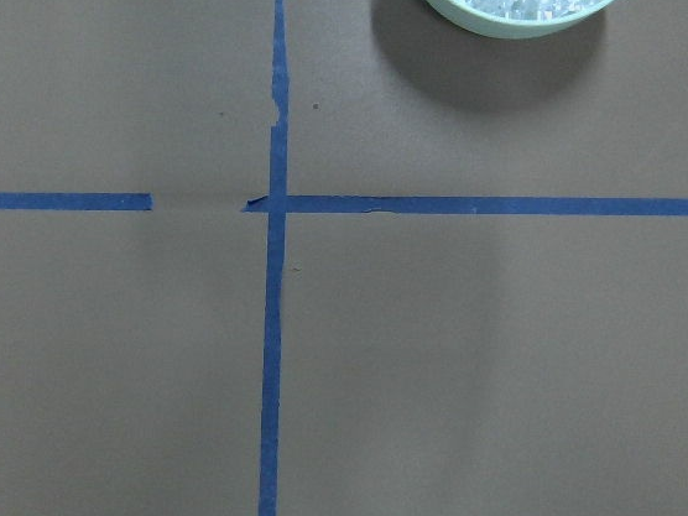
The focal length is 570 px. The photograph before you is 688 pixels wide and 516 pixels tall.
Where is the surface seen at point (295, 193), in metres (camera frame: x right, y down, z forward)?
(-0.028, -0.037, 0.325)

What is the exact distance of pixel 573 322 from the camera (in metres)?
0.319

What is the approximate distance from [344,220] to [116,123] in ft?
0.471

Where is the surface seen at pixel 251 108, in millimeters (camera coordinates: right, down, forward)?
(-53, -86, 329)

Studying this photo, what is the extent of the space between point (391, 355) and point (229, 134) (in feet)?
0.512

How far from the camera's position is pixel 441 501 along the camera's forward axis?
1.030 feet

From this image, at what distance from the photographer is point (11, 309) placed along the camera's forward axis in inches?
12.75

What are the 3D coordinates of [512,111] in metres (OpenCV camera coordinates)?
(0.097, -0.084, 0.327)

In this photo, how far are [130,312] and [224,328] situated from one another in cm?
5.4

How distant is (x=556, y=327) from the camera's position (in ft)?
1.046

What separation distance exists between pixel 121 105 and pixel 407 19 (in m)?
0.173

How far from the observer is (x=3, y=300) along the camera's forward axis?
32.4cm

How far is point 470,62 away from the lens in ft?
1.078

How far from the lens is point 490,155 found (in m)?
0.325

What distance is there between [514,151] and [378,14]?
0.112 m

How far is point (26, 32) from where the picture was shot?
33.3 cm

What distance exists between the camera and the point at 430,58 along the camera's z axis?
329 millimetres

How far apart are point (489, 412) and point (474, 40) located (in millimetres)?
212
